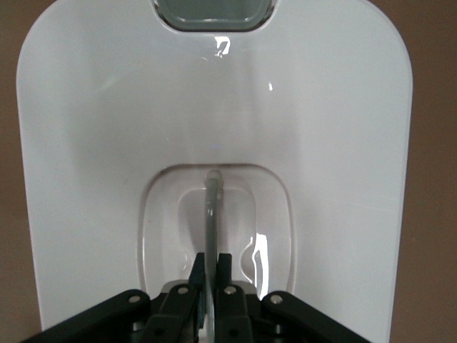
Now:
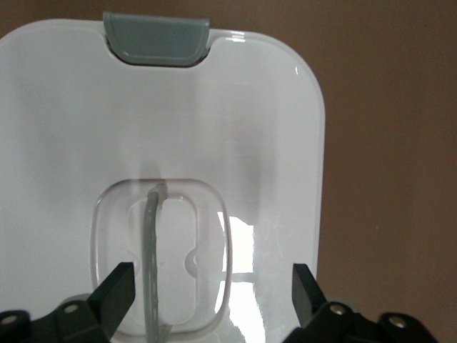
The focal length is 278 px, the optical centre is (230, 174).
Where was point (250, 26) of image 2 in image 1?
hidden
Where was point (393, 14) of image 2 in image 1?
[415, 31]
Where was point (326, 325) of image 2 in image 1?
on the gripper
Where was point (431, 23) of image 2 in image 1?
out of view
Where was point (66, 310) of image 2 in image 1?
on the gripper
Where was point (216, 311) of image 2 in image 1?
hidden
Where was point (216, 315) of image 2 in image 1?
hidden
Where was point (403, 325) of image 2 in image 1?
on the gripper
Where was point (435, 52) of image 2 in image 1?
out of view
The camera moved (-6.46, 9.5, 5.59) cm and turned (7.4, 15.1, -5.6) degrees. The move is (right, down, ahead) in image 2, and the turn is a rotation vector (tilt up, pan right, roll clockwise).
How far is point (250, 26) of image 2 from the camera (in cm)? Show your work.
Match in image 1: hidden, so can't triangulate
Depth by eye ≈ 33.0 cm
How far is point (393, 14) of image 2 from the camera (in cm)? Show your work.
Match in image 1: (415, 31)
Lens distortion: small
With the camera's turn undone = (415, 31) rotated by (-7.4, -15.1, 5.6) degrees = (326, 100)
Shift in y = 100 − 14 = 86 px
Pixels from centre = 100 − 174 = -74 px
Depth = (focal length × move down − pixels from centre × move ahead) / shift = (278 × 9.5 − (-74) × 5.59) / 86 = (2641 − (-413.66)) / 86 = 3054.66 / 86 = 35.5 cm
